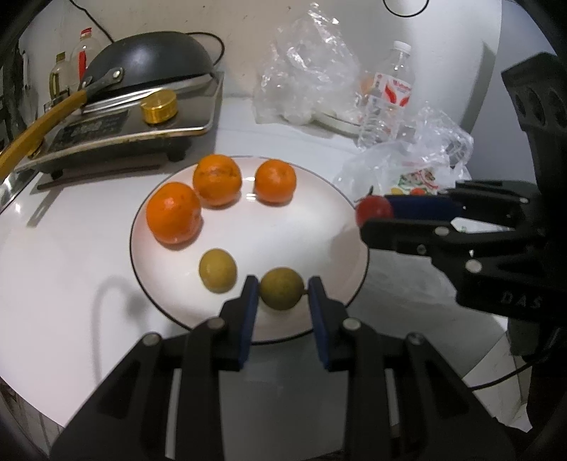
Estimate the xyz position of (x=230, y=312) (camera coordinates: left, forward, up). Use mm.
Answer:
(22, 87, -36)

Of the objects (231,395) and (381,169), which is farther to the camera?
(381,169)

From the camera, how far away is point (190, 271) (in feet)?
0.465

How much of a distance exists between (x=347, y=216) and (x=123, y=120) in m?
0.258

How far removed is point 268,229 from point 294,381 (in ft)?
0.393

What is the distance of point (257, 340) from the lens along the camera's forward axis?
9.7 centimetres

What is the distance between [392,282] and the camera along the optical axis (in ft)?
0.554

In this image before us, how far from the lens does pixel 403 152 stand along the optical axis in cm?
27.0

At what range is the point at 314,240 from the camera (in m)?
0.182

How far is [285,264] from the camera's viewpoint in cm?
16.0

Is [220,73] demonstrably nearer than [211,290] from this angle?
No

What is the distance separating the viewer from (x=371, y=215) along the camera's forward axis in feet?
0.398

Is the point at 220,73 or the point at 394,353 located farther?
the point at 220,73

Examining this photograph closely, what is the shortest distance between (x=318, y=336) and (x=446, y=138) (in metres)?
0.385

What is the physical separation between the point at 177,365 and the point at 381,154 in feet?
1.035

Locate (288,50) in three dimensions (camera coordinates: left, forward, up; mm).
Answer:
(-12, 279, 305)

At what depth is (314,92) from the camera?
0.309m

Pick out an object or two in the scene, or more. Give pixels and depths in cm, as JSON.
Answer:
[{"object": "red tomato", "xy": [373, 209], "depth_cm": 12.2}, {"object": "yellow-green fruit", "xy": [282, 288], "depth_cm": 11.1}, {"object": "white plate", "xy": [319, 227], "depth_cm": 19.2}]
